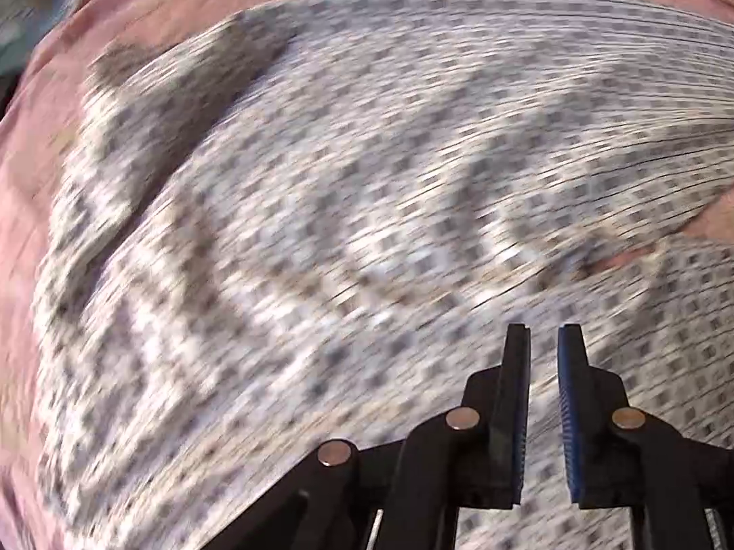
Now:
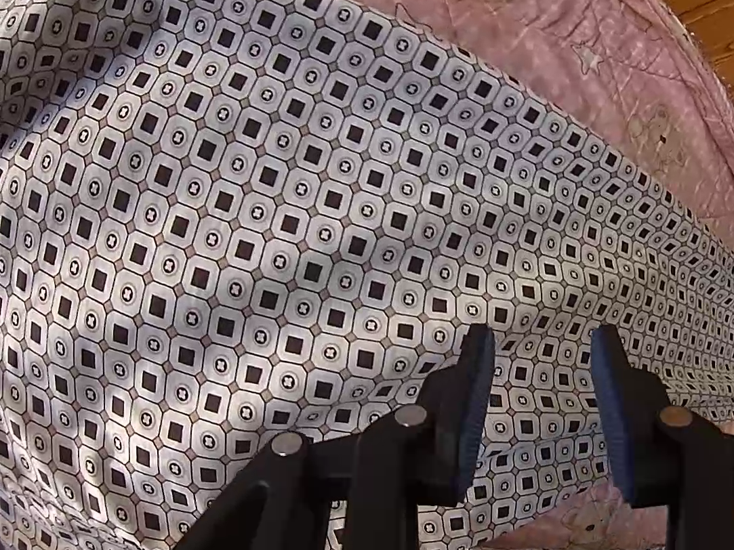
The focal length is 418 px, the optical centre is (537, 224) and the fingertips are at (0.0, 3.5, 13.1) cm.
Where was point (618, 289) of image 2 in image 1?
[648, 60]
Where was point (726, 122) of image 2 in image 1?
out of view
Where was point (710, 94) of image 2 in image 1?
out of view
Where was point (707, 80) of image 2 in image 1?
out of view
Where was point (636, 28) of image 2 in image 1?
out of view
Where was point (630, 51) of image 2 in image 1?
out of view
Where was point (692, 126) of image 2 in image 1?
out of view
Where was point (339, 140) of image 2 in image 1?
[433, 43]
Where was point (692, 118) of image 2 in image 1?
out of view
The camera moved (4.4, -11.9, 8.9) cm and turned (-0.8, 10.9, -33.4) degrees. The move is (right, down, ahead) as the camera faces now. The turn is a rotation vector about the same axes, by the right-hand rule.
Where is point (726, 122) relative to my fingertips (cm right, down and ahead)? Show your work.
In image 1: out of view, so can't triangulate
Depth ≈ 31.0 cm
Right of the camera ≈ 15.5 cm
Down from the camera ≈ -8.3 cm
From the fingertips = (right, down, depth) - fingertips = (15.5, -8.3, 31.0) - (0.0, 3.5, 13.1) = (15.5, -11.8, 17.9) cm
Would closing now pinch that exact spot? no
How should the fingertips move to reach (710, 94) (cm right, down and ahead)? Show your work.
In image 1: out of view, so can't triangulate
Depth ≈ 30.1 cm
Right of the camera ≈ 13.8 cm
Down from the camera ≈ -10.3 cm
From the fingertips = (right, down, depth) - fingertips = (13.8, -10.3, 30.1) - (0.0, 3.5, 13.1) = (13.8, -13.8, 17.0) cm
Would closing now pinch that exact spot? no
